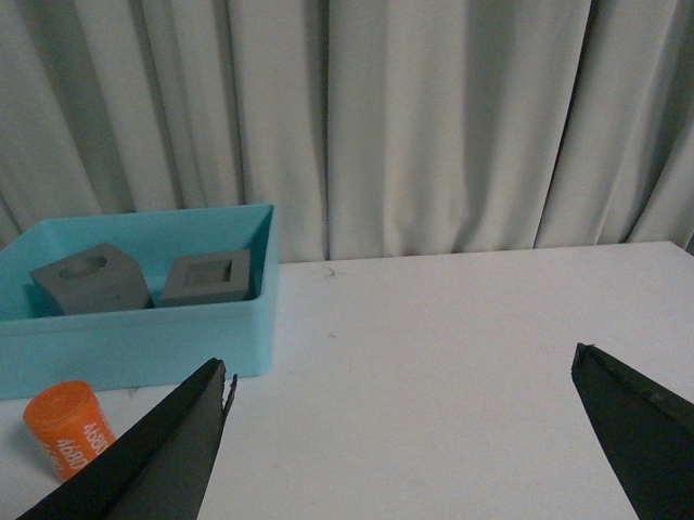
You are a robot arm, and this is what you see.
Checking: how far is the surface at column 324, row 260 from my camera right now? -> 65.9 cm
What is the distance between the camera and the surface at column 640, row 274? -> 60.0 cm
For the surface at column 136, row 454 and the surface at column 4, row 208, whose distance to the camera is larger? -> the surface at column 4, row 208
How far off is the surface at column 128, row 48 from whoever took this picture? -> 48.6 cm
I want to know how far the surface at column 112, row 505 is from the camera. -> 6.1 cm
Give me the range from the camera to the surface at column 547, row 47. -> 49.8 cm
